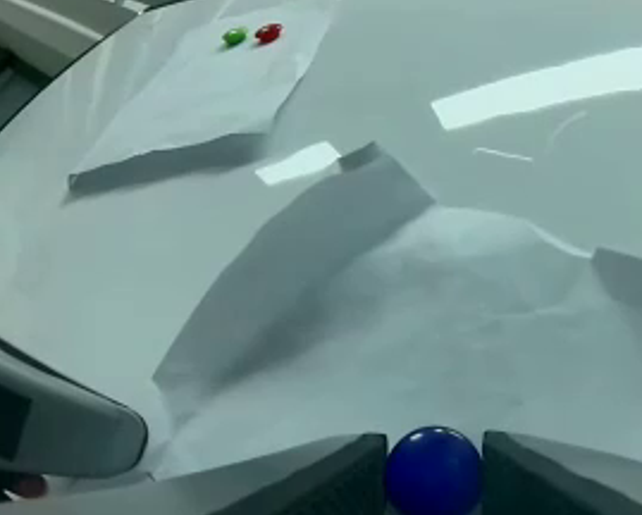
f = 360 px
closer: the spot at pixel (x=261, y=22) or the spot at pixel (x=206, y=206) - the spot at pixel (x=206, y=206)
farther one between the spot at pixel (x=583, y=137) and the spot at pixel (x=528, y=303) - the spot at pixel (x=583, y=137)
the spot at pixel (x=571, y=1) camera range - 22.1 centimetres
